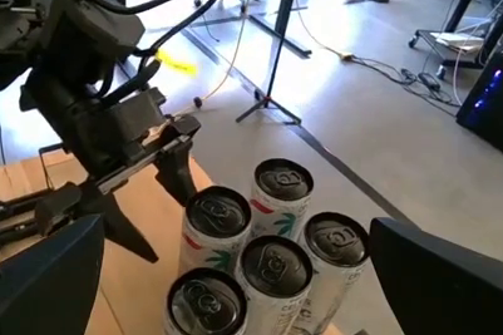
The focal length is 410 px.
Alignment to the black-topped can seen at (333, 241), two components please: lateral and vertical. Use a full sentence.
To center the black-topped can seen at (333, 241) on the tool axis, the gripper moves 87mm right and 116mm down.
Checking alignment with the tall silver printed beverage can seen at (205, 314): does the arm go left or right? Use a full sentence.
In the photo, the tall silver printed beverage can seen at (205, 314) is found to the left of the gripper.
Which direction along the image's vertical axis must the gripper shift to point at the tall silver printed beverage can seen at (205, 314)? Use a full sentence.
Per the wrist feed, pointing the jaws at the tall silver printed beverage can seen at (205, 314) needs a move down.
